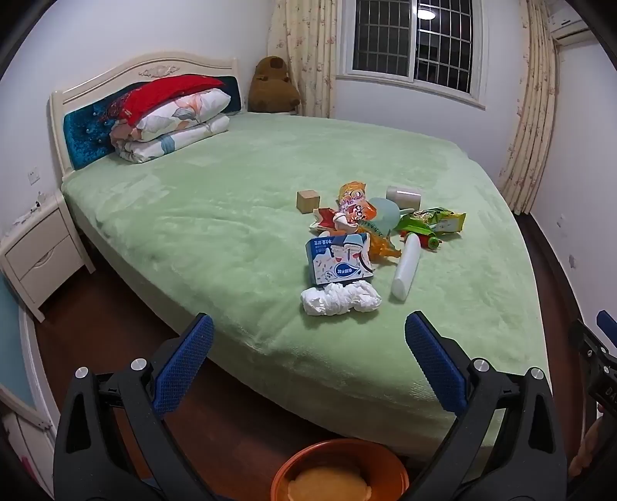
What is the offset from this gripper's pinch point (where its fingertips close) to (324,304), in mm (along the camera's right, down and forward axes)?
(16, 23, 123)

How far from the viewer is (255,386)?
14.84 inches

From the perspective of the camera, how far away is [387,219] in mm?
383

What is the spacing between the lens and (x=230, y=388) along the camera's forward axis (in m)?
0.627

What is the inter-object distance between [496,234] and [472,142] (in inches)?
79.47

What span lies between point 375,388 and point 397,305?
0.105 m

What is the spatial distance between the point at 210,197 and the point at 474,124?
2.387 meters

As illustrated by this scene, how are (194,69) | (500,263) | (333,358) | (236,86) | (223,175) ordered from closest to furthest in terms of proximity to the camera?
(333,358)
(500,263)
(223,175)
(194,69)
(236,86)

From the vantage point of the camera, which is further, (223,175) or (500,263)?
(223,175)

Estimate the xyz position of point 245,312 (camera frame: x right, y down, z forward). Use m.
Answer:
(-0.082, 0.078, 0.284)

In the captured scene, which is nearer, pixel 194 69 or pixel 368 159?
pixel 368 159

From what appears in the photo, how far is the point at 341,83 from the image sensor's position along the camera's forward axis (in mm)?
2019

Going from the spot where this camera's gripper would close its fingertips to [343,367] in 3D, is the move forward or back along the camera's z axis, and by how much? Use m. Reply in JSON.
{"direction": "forward", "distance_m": 0.101}

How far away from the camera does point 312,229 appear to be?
0.404 m

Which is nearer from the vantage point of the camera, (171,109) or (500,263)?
(500,263)

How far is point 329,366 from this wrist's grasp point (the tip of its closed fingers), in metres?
0.142

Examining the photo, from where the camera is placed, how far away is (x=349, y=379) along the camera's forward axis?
0.229 meters

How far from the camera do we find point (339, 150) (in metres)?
0.855

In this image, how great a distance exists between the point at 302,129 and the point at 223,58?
4.478 ft

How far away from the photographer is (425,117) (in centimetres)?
185.8

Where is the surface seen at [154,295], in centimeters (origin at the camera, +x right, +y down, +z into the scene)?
(-31.4, 9.0, 39.8)

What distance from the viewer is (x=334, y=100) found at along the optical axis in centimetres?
210.5

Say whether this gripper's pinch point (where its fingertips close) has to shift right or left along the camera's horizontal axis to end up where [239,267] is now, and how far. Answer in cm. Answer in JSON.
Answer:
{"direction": "left", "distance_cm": 10.0}

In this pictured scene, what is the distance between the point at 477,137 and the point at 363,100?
1.208m

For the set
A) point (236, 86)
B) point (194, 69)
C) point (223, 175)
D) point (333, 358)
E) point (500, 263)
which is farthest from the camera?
point (236, 86)

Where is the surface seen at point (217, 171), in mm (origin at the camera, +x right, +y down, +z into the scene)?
(-289, -249, 675)

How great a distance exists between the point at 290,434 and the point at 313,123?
1663mm
